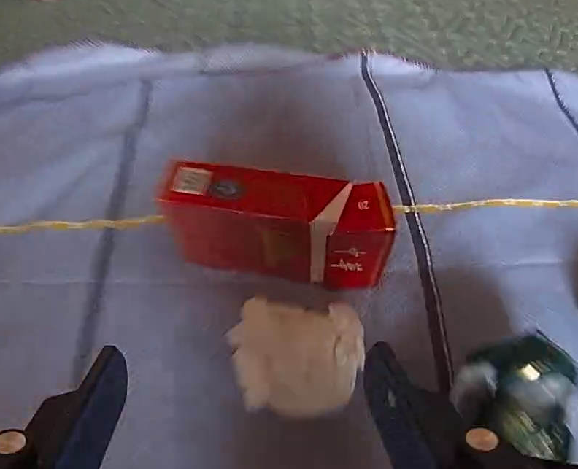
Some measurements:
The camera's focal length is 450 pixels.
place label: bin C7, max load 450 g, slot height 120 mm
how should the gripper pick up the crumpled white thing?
Close the fingers gently around its sides and lift slowly, since it looks soft and light.
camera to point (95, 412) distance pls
Around 8.2 cm
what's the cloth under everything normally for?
covering a bed or table
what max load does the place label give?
450 g
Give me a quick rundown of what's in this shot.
A gripper is over a bluish cloth with dark and yellow lines, with a crumpled whitish piece between its fingers, a red box behind it and a blurry dark green object off to the right.
